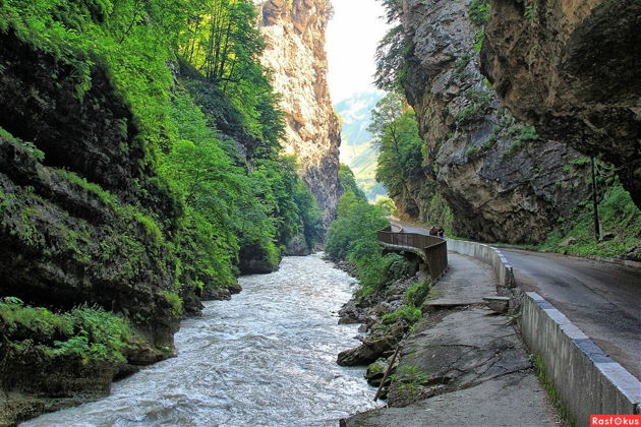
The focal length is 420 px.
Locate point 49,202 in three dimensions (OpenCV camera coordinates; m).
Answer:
(-5.60, -0.22, 8.63)

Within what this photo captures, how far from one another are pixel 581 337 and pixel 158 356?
10.0 m

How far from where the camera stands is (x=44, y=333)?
24.6ft

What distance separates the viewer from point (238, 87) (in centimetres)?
3809

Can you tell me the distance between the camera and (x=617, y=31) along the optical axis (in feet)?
30.0

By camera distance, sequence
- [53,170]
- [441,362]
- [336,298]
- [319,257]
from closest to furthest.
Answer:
[441,362]
[53,170]
[336,298]
[319,257]

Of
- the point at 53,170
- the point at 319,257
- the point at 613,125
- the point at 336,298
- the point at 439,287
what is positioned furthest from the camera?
the point at 319,257

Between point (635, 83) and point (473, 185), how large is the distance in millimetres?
20915

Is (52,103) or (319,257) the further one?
(319,257)

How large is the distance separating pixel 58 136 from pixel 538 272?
14889 millimetres

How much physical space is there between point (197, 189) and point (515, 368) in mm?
15216

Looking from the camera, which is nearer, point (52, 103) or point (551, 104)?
point (52, 103)

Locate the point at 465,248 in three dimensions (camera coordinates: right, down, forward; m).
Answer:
(9.60, 2.32, 27.69)

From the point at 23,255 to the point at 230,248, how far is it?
49.0 ft

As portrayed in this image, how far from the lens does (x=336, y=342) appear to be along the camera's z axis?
565 inches

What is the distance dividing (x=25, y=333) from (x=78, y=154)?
4.69 m

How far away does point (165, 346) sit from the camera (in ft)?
38.4

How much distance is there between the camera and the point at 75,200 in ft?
30.8

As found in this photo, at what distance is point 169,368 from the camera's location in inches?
420

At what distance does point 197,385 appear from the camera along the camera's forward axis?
9.66m

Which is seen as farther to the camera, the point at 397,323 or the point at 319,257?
the point at 319,257

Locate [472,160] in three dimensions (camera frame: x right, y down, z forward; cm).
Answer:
(1113, -391, 3059)

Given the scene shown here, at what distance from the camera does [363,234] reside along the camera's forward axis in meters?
34.1
